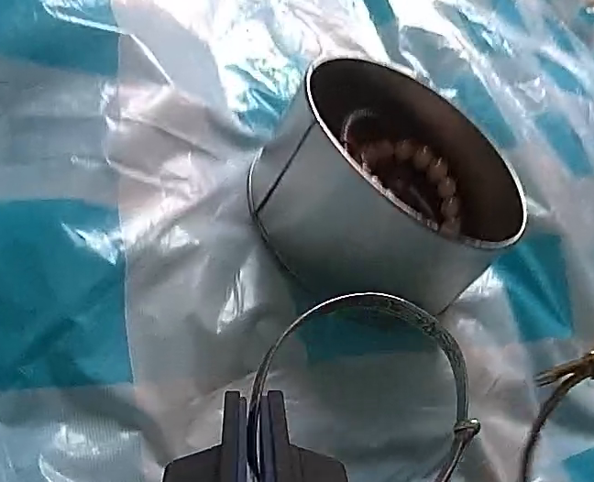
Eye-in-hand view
Is it the case that point column 7, row 87 is closer to the camera than point column 349, row 51?
(A) No (B) Yes
(B) Yes
Tell me if point column 293, row 48 is nearer to the camera than 400 millimetres.
(A) Yes (B) No
(A) Yes
Camera distance of point column 107, row 466?
(A) 128 millimetres (B) 78 millimetres
(A) 128 millimetres
need distance point column 549, row 302 to point column 467, row 417
(A) 10 millimetres (B) 101 millimetres (C) 22 millimetres (D) 47 millimetres
(B) 101 millimetres
What distance separates point column 549, row 302 from the camera?
(A) 253 millimetres (B) 158 millimetres
(A) 253 millimetres
What distance separates point column 29, row 42 from the camera?
(A) 173 millimetres (B) 83 millimetres
(A) 173 millimetres
Checking: how far is point column 467, row 417 from my camera right now?
(A) 181 millimetres (B) 117 millimetres
(A) 181 millimetres
